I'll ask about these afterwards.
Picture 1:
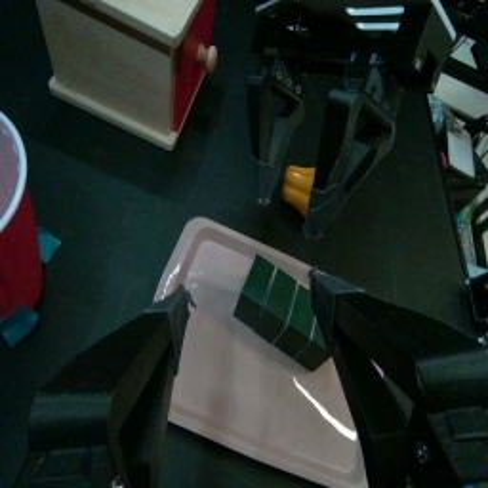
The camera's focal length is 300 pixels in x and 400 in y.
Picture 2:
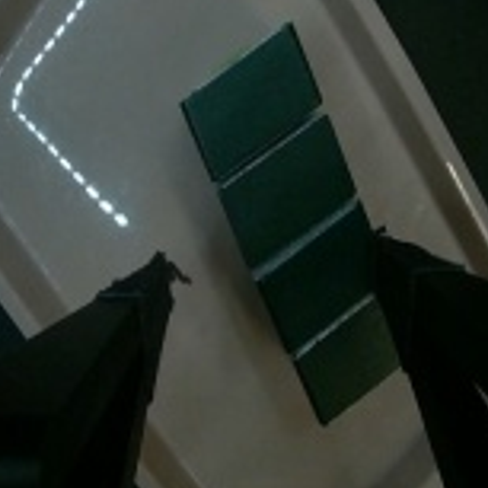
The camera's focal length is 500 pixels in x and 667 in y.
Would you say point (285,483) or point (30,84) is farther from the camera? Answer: point (285,483)
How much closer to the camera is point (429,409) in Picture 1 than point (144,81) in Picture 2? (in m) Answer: 0.111
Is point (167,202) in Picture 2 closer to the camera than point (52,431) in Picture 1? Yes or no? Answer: No.
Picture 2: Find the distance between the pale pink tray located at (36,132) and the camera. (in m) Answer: 0.184
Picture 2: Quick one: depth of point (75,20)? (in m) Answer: 0.176
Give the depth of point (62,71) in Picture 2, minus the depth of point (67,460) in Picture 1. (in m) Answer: 0.112
